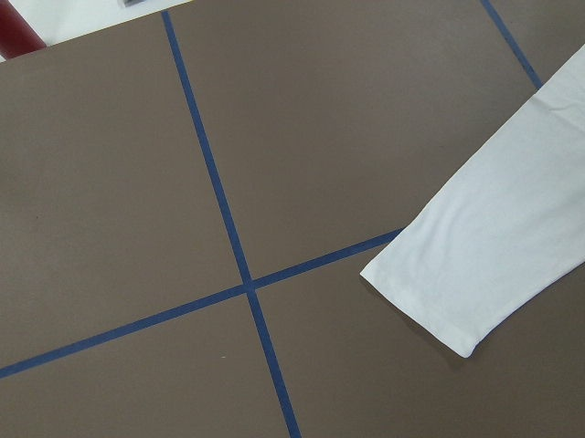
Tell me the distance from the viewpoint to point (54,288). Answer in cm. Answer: 46.3 centimetres
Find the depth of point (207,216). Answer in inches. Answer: 18.9 inches
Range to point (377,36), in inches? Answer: 21.3 inches
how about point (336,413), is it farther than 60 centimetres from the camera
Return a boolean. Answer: False
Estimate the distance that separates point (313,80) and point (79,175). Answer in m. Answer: 0.305 metres
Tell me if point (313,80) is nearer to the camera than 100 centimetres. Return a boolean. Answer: True
